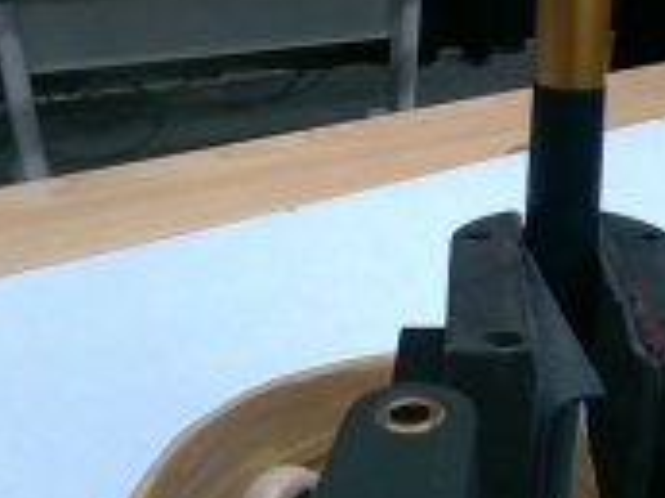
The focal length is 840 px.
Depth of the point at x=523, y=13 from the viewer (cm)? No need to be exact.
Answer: about 221 centimetres
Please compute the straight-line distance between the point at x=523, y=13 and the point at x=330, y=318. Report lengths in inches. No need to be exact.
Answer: about 83 inches
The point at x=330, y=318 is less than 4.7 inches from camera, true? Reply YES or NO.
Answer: NO
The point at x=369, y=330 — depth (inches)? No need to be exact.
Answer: about 11 inches
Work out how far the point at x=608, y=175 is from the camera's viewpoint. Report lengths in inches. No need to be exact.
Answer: about 14 inches
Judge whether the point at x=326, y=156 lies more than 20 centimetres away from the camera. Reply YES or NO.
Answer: YES
